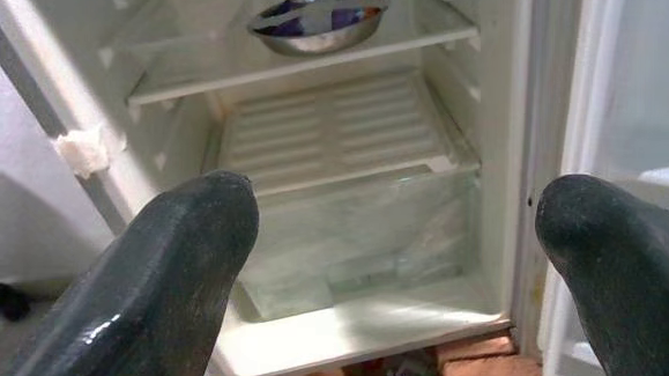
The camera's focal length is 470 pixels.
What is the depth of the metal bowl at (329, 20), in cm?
50.2
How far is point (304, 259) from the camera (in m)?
0.66
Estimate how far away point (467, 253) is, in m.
0.71
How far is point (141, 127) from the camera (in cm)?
50.4
